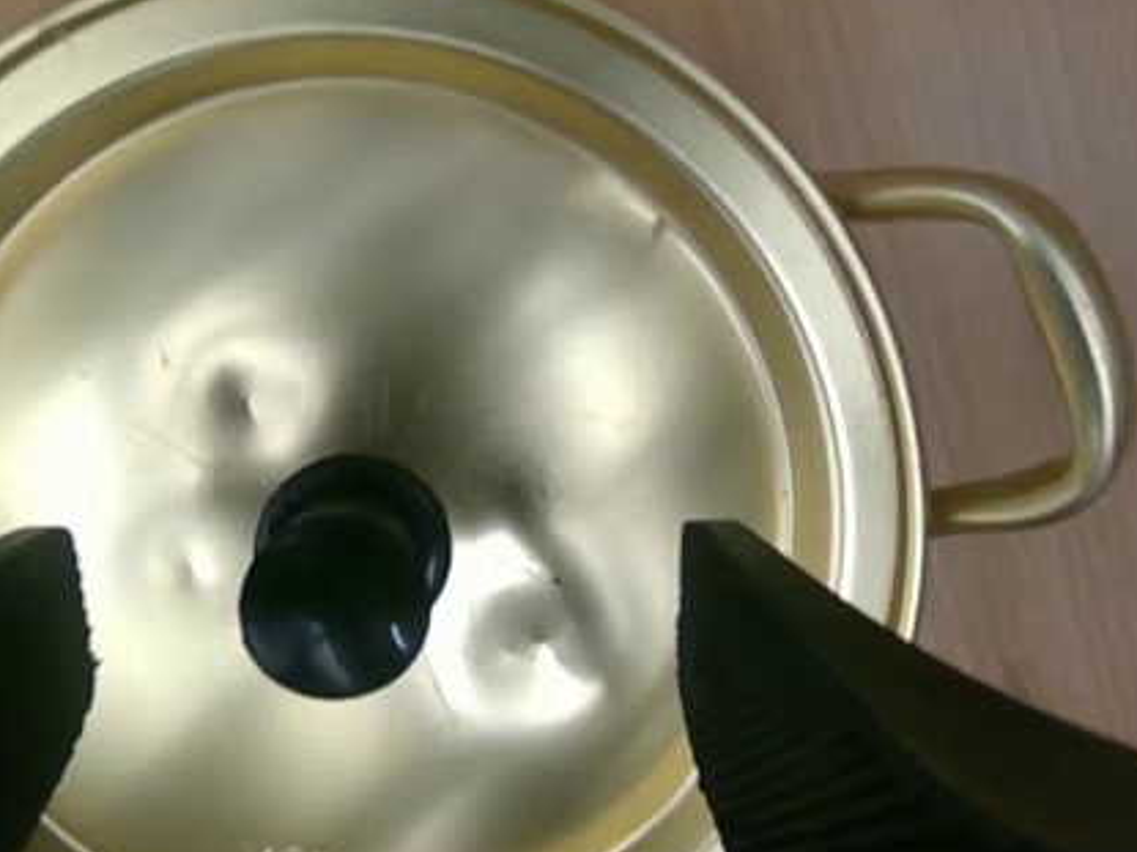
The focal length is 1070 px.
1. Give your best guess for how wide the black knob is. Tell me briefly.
Looks like 2.4 centimetres.
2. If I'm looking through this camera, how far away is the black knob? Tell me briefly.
The depth is 13.0 centimetres.
